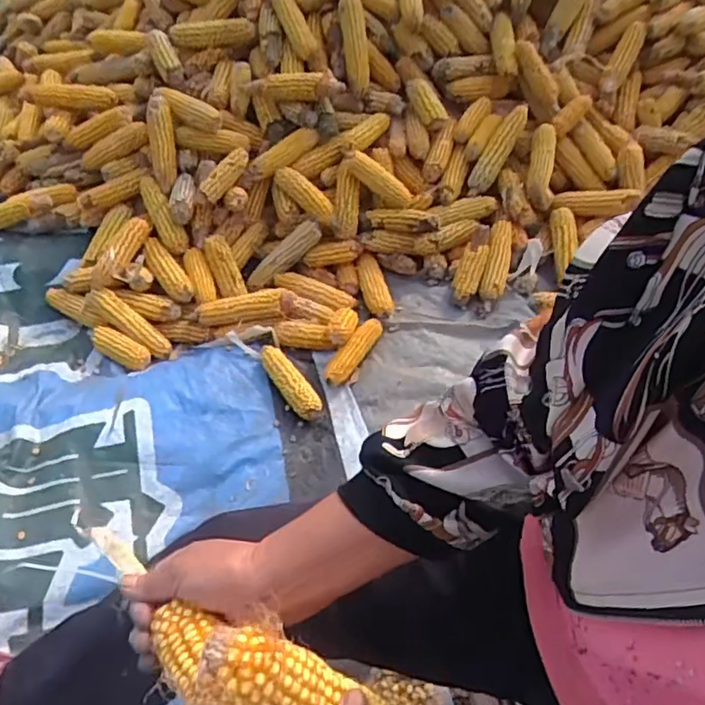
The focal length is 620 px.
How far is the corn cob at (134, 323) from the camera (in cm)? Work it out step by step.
Endpoints: (91, 290), (166, 354)
True size ≈ 19.2 cm
Apparent size = √((166 - 91)² + (354 - 290)²) = 99 px
Depth = focal length · true size / apparent size = 620 · 19.2 / 99 = 120.2 cm
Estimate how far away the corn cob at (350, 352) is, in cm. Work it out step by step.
Endpoints: (376, 319), (329, 383)
True size ≈ 15.5 cm
Apparent size = √((376 - 329)² + (383 - 319)²) = 79 px
Depth = focal length · true size / apparent size = 620 · 15.5 / 79 = 121.6 cm
